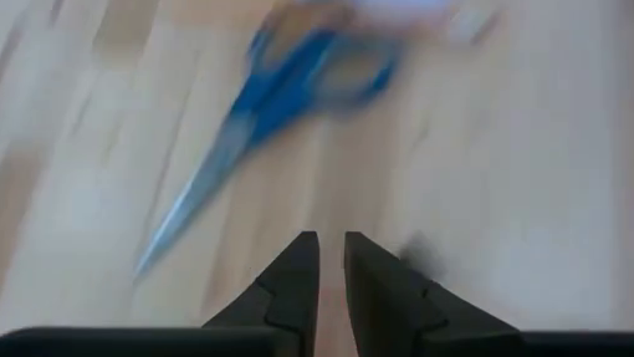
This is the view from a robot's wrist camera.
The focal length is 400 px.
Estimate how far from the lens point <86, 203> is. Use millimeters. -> ~238 millimeters.
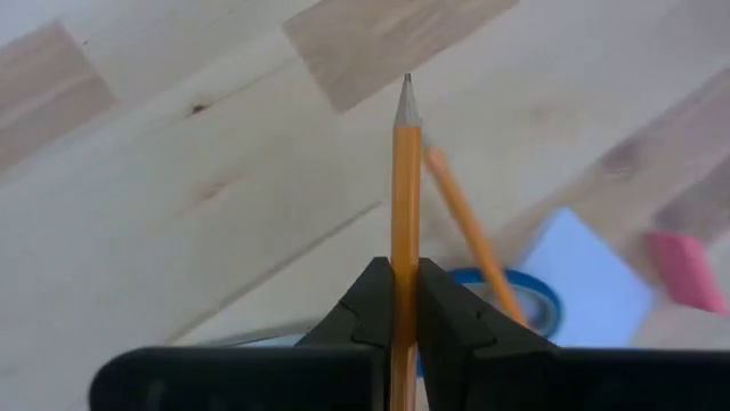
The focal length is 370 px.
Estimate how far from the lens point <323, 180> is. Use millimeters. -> ~169 millimeters.
